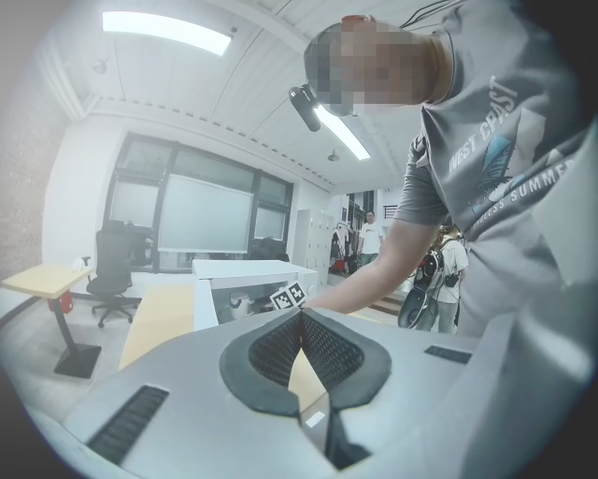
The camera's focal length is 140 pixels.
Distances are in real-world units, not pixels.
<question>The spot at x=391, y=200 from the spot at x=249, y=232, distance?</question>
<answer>Approximately 16.8 ft</answer>
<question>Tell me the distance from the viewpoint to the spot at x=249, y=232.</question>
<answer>Approximately 9.4 ft</answer>
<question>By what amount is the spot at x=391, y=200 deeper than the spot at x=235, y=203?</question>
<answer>Approximately 6.9 ft</answer>
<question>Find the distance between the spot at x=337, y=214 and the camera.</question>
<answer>Approximately 14.7 ft</answer>
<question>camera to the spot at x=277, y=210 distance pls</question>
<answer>Approximately 10.9 ft</answer>
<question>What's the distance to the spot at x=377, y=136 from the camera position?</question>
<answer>Approximately 5.2 ft</answer>
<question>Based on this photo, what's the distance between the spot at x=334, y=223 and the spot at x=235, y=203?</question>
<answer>Approximately 9.5 ft</answer>
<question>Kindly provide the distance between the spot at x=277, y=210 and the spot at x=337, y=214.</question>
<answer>Approximately 7.0 ft</answer>
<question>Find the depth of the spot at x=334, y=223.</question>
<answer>Approximately 14.2 ft</answer>
